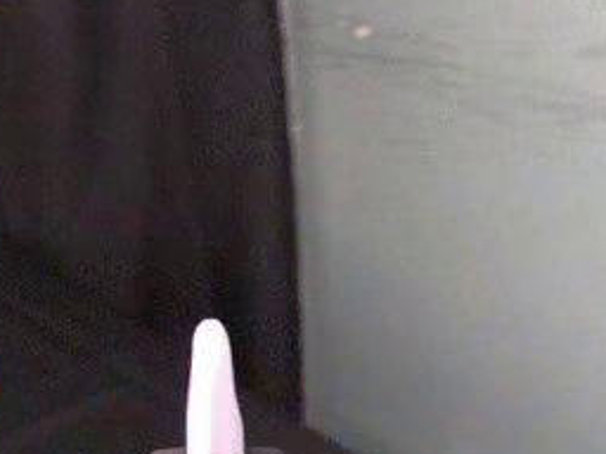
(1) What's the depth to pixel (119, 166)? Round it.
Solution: 0.94 m
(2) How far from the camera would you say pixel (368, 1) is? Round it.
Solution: 0.86 m
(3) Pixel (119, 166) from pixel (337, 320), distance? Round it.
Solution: 0.29 m
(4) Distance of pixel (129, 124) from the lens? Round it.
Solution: 0.93 m
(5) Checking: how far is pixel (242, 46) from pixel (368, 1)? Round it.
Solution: 0.13 m
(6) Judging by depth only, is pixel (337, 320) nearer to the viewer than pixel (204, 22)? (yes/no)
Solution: no
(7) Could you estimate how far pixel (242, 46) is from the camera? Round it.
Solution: 0.91 m
